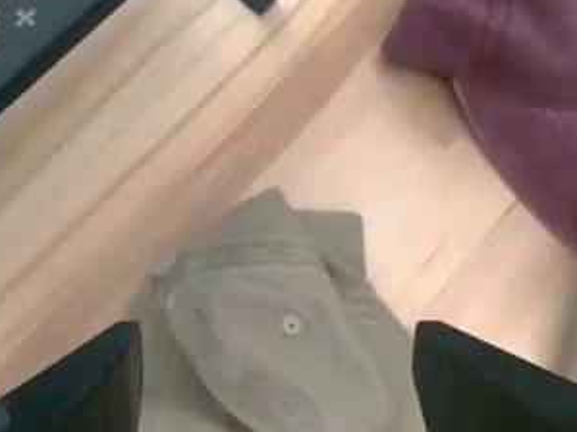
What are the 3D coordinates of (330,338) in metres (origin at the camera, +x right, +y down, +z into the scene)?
(0.017, 0.052, 0.266)

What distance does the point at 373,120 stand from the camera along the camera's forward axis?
1.171 feet

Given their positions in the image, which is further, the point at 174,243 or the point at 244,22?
the point at 244,22

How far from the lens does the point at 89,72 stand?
0.34m

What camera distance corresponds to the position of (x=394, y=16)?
1.231ft

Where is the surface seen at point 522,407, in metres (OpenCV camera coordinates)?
(0.027, 0.023, 0.075)

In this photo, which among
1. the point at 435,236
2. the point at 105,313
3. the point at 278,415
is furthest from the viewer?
the point at 435,236

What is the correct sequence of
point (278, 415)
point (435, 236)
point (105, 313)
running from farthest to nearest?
point (435, 236)
point (105, 313)
point (278, 415)

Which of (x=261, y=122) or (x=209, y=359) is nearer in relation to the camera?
(x=209, y=359)

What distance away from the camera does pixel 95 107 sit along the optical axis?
1.098ft

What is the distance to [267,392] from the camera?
0.861ft

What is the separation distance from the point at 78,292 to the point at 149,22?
6.18 inches

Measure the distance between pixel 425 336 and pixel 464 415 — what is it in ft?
0.05

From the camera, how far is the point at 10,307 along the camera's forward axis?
30.2cm

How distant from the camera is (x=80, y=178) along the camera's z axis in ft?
1.06

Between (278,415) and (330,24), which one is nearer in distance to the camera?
(278,415)

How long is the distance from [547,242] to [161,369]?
0.22 metres

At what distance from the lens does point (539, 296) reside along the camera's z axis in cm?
34.6

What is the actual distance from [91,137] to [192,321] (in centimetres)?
12.0

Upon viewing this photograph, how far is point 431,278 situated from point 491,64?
115mm

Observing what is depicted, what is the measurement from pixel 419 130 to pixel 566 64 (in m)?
0.08

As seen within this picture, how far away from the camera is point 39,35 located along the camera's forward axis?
0.19 metres

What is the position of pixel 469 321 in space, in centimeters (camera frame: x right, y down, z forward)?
(9.4, 5.6, 33.7)
